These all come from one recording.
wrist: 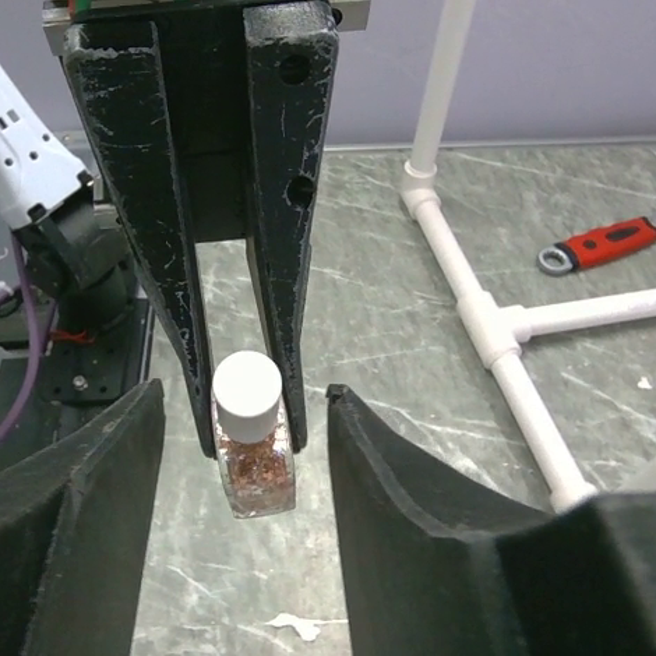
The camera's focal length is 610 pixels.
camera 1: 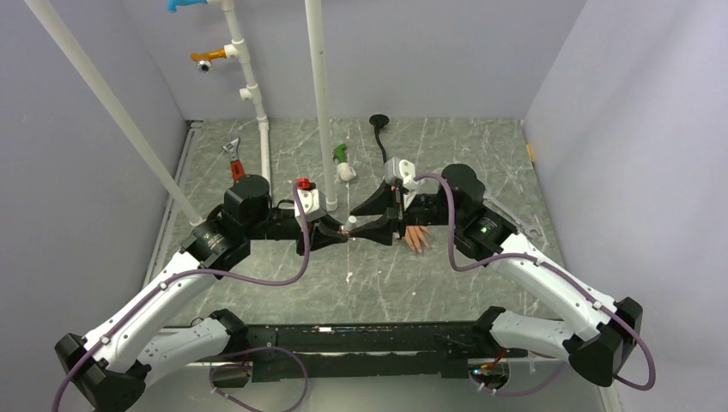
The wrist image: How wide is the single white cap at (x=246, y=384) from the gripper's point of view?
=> 0.018 m
